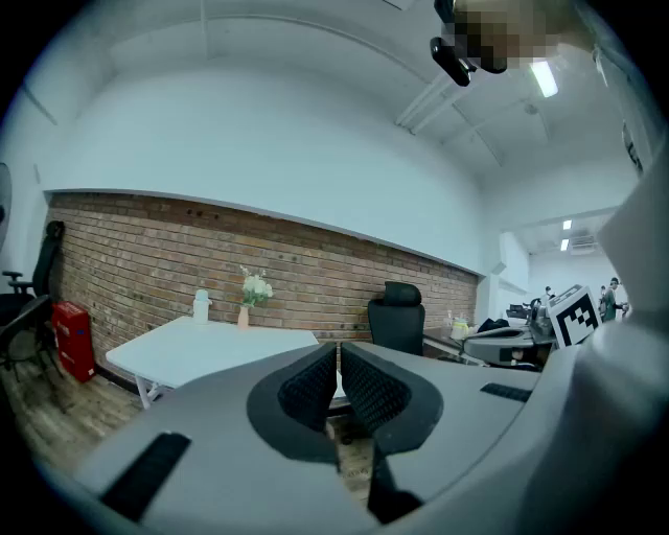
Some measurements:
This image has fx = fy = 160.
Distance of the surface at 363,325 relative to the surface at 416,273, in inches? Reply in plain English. Straight-line distance, the surface at 416,273 to the surface at 363,325: 27.2 inches.
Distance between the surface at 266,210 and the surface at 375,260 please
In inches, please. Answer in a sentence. The 3D distance between the surface at 266,210 and the surface at 375,260 comes to 32.8 inches.
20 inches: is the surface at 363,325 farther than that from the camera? Yep
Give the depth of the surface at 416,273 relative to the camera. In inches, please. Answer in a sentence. The photo places the surface at 416,273 at a depth of 52.8 inches.
